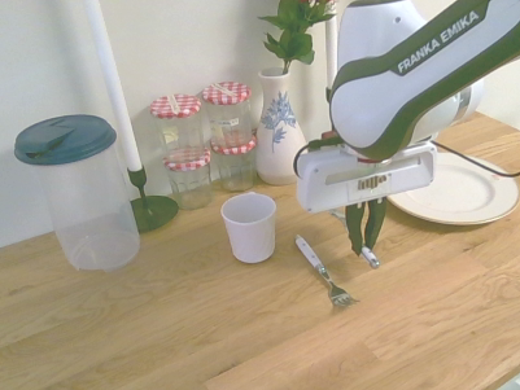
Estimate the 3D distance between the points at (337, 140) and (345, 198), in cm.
8.1
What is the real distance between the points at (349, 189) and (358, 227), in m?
0.073
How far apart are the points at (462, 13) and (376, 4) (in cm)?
17.3
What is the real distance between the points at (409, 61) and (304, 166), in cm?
23.9
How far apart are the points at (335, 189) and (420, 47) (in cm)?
26.9
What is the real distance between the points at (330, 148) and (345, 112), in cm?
15.8
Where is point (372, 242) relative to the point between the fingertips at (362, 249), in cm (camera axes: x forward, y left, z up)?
-1.5, -1.4, 1.0
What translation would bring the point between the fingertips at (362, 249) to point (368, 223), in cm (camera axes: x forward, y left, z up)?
-3.0, -0.7, 3.8
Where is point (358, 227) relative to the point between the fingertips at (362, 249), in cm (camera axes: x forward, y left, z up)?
-4.2, 0.9, 3.2
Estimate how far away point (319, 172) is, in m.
0.638
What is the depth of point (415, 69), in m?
0.429
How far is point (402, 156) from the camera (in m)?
0.670
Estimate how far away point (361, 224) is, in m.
0.722
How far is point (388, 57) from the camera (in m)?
0.445
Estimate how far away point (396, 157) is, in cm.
67.0
